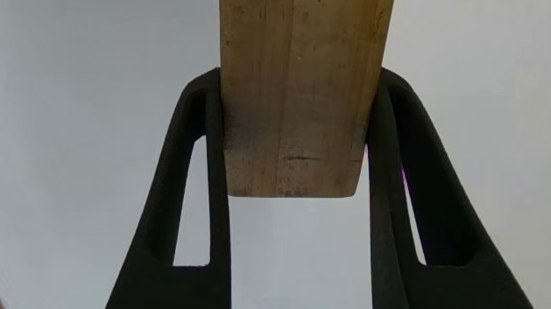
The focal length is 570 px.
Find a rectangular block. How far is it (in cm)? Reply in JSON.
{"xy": [305, 47], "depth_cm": 11.1}
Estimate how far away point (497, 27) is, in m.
0.296
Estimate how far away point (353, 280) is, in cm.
35.9
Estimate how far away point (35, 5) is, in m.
0.259
